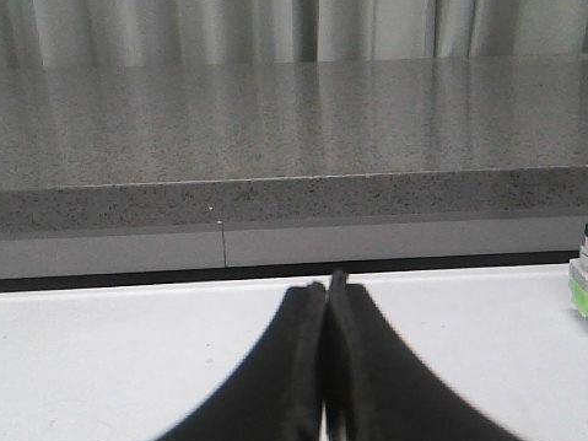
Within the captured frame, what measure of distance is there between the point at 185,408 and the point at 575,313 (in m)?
0.30

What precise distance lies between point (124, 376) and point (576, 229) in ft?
1.31

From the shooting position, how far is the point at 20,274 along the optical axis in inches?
21.78

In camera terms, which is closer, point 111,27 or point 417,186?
point 417,186

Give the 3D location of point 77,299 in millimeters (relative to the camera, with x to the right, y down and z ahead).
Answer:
(-184, 66, 532)

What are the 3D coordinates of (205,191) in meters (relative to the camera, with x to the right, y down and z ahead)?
(-0.074, -0.025, 0.510)

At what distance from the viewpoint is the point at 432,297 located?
0.50 meters

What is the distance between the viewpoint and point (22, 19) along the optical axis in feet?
3.60

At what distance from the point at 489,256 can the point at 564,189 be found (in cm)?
9.0

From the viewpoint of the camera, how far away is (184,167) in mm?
544

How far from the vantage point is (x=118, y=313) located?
0.51 m

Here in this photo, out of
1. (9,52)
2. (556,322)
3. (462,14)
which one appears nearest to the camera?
(556,322)

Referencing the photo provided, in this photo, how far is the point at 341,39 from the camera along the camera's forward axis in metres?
1.10

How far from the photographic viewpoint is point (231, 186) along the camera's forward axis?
1.666 feet

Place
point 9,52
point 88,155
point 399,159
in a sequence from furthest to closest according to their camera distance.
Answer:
point 9,52
point 88,155
point 399,159

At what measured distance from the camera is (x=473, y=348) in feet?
1.43

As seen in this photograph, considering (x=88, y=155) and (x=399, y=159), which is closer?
(x=399, y=159)

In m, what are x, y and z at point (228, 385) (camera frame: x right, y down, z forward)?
(-0.009, 0.022, 0.082)

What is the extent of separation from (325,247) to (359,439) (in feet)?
1.58

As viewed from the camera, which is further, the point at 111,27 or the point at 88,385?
the point at 111,27

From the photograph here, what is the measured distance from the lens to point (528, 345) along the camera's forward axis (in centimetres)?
43.6

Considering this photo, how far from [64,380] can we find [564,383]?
0.34 metres

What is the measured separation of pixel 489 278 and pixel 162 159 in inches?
12.49
